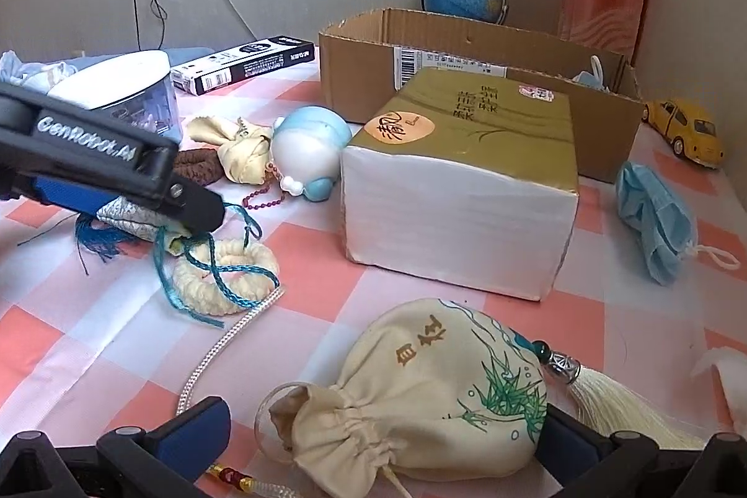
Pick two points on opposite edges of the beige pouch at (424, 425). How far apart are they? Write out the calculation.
Actual size ≈ 5.0 cm
Opposite edges: (362, 334), (461, 479)
Size in pixels = √((461 − 362)² + (479 − 334)²) = 176 px
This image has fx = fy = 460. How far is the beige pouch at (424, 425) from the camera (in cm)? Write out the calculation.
Depth = focal length × actual size ÷ size in pixels = 460 × 5.0 ÷ 176 = 13.1 cm
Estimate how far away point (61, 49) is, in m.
1.487
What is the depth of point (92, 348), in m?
0.172
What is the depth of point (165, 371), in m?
0.166
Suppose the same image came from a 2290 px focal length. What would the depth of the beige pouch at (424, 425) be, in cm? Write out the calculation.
Depth = focal length × actual size ÷ size in pixels = 2290 × 5.0 ÷ 176 = 65.1 cm
